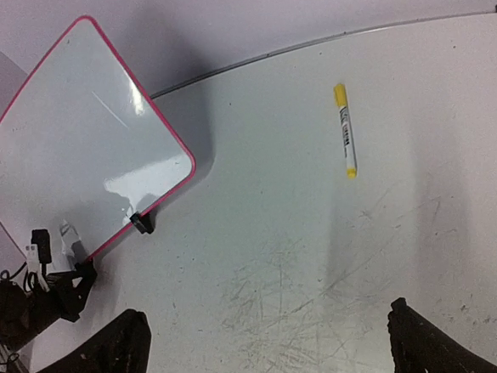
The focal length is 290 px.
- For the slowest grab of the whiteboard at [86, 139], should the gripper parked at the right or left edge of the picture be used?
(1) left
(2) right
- 2
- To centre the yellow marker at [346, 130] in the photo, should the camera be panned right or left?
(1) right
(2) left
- 1
